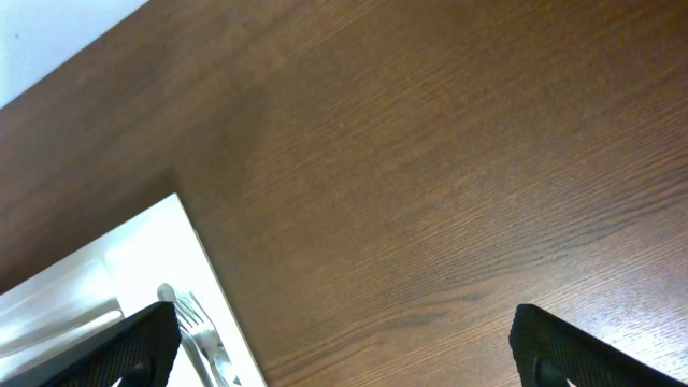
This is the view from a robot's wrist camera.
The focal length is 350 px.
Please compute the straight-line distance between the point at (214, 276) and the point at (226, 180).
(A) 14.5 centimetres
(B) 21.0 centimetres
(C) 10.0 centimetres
C
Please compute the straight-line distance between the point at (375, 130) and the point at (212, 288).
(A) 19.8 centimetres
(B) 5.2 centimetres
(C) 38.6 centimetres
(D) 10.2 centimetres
A
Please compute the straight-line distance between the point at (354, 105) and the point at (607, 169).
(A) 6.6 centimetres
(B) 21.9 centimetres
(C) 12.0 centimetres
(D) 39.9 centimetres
B
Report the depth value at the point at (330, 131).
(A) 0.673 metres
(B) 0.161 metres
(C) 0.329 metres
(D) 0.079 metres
C
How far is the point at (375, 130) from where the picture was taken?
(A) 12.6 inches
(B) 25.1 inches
A
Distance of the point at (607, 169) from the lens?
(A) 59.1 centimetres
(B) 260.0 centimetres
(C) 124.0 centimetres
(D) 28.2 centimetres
D
